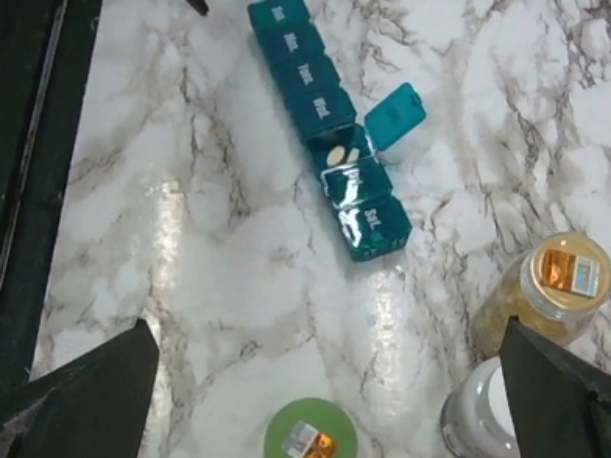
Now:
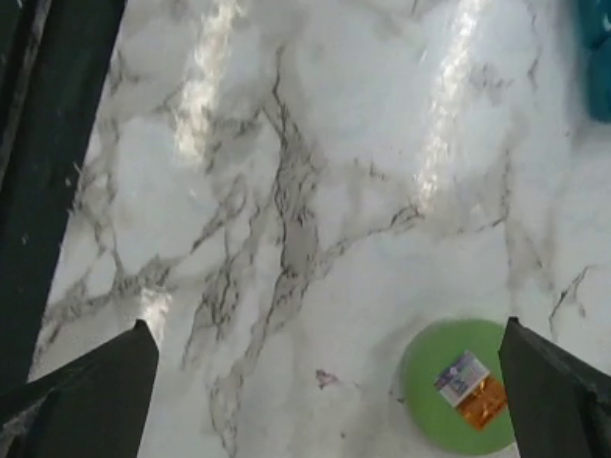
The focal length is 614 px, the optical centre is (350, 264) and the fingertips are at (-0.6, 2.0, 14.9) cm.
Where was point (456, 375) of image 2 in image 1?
[295, 439]
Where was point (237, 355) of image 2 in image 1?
out of view
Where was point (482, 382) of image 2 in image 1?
[315, 438]
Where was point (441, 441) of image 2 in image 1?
out of view
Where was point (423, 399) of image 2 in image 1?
out of view
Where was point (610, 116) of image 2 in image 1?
[364, 256]
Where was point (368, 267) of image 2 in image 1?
[230, 388]
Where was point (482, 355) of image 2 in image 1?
[311, 421]
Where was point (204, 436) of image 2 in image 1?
out of view
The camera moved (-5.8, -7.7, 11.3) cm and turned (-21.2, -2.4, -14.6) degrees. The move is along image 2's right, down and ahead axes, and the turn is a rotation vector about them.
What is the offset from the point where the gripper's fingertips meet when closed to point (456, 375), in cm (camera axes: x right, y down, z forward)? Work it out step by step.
Same point in image 1: (295, 439)
Lens distortion: small
Corrected for the turn = (295, 439) rotated by (21.2, 2.4, 14.6) degrees = (310, 194)
Shift in y = 194 - 375 = -181 px
Pixels from centre = 194 - 264 = -70 px
Depth = (focal length * move down - pixels from centre * move ahead) / shift = (614 * (-7.7) - (-70) * 11.3) / (-181) = (-4727.8 - (-791)) / (-181) = -3936.8 / (-181) = 21.8 cm
Right of the camera = (x - centre x) * depth / focal length = (456 - 350) * 21.8 / 614 = 3.8 cm
Down from the camera = (y - centre y) * depth / focal length = (375 - 264) * 21.8 / 614 = 3.9 cm
From the fingertips = (right, down, depth) - fingertips = (3.8, 3.9, 21.8) - (-0.6, 2.0, 14.9) = (4.4, 1.9, 6.9) cm
Between the fingers? no
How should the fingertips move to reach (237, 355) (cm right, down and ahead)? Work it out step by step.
Same point in image 1: out of view, so can't triangulate
Estimated depth ~ 23.2 cm
Right of the camera = (x - centre x) * depth / focal length = (237 - 350) * 23.2 / 614 = -4.3 cm
Down from the camera = (y - centre y) * depth / focal length = (355 - 264) * 23.2 / 614 = 3.4 cm
From the fingertips = (right, down, depth) - fingertips = (-4.3, 3.4, 23.2) - (-0.6, 2.0, 14.9) = (-3.7, 1.4, 8.3) cm
Between the fingers? no
